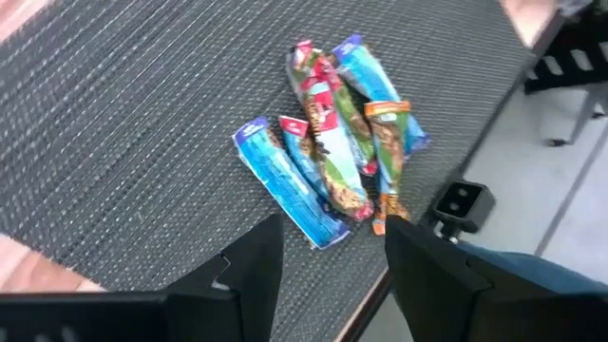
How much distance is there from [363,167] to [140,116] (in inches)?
7.36

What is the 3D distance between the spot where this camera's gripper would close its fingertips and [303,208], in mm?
151

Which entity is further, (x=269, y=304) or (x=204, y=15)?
(x=204, y=15)

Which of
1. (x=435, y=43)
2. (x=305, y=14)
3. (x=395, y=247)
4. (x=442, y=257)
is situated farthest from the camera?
(x=435, y=43)

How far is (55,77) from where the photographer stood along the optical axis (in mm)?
205

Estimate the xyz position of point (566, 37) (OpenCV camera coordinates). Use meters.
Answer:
(0.441, -0.231, 0.516)

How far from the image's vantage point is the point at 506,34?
1.206 ft

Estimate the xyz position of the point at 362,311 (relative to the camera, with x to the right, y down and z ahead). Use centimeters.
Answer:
(5.9, 14.6, 32.5)

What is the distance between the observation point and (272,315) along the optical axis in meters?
0.089

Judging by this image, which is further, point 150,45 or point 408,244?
point 150,45

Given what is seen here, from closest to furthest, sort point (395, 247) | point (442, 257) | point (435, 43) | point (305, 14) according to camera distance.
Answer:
point (442, 257)
point (395, 247)
point (305, 14)
point (435, 43)

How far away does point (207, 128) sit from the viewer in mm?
246

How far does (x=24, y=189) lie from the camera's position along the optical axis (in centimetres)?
20.5

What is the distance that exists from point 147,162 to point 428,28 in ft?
0.990

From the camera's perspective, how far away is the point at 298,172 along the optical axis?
25.9 cm

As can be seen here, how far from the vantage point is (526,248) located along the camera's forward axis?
1.756m

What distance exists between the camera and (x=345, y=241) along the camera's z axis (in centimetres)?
30.8

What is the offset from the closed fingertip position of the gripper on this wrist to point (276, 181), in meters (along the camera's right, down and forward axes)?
(-0.034, -0.013, 0.141)

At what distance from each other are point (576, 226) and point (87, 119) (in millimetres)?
2542

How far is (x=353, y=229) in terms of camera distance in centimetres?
30.9

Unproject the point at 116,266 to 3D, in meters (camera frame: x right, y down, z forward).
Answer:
(-0.144, 0.070, 0.231)

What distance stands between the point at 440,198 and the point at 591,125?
7.284 ft

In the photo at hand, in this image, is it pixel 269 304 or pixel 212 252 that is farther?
pixel 212 252

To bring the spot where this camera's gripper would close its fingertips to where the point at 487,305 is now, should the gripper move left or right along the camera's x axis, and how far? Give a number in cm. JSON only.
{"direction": "right", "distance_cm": 2.2}

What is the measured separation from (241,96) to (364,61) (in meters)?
0.112

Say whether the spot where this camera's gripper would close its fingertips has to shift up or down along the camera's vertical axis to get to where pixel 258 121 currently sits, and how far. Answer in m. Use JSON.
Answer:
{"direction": "up", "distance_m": 0.062}

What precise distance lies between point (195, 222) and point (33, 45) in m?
0.160
